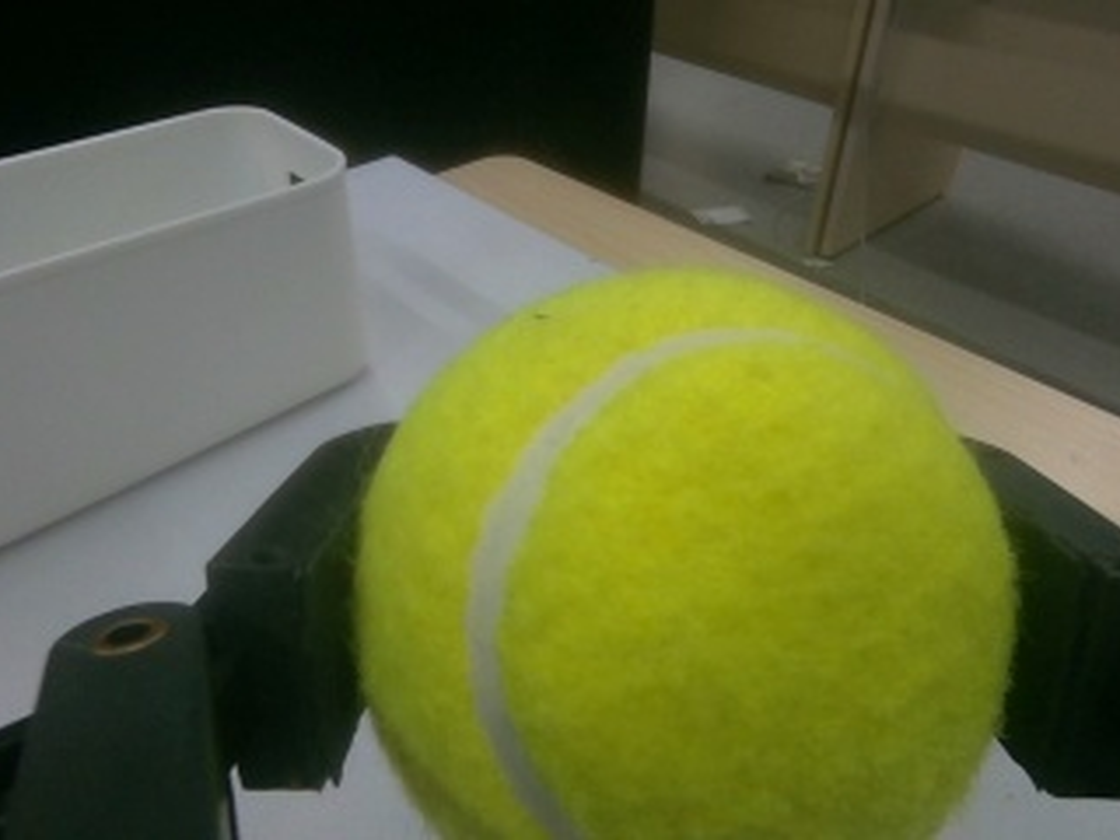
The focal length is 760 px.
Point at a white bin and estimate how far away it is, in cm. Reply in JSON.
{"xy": [103, 288], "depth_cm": 23.8}
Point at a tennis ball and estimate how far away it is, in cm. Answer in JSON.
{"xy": [684, 565], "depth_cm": 5.6}
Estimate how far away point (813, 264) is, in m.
1.77
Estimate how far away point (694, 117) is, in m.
2.46
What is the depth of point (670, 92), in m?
2.63
